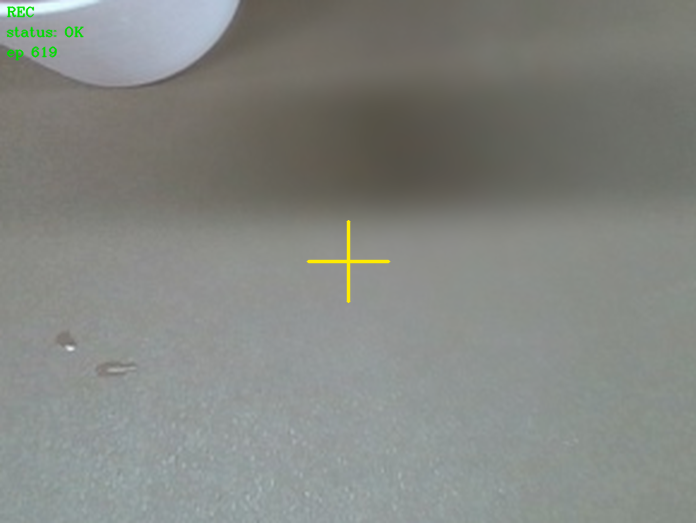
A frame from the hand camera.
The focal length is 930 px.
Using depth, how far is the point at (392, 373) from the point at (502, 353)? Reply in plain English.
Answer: Looks like 0.025 metres.
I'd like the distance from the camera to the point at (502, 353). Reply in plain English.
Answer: I'd estimate 0.211 metres.
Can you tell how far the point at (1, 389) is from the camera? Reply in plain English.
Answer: Maybe 0.207 metres.
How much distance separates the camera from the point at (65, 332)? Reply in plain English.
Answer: Approximately 0.208 metres.
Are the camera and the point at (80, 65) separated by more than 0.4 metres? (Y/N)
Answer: N.
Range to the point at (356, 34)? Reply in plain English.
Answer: About 0.215 metres.
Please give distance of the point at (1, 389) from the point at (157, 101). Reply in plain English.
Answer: It comes to 0.073 metres.
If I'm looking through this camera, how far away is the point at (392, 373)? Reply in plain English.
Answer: Estimated at 0.210 metres.
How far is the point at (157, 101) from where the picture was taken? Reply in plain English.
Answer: 0.212 metres, roughly.
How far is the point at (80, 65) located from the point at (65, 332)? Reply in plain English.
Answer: The distance is about 0.060 metres.
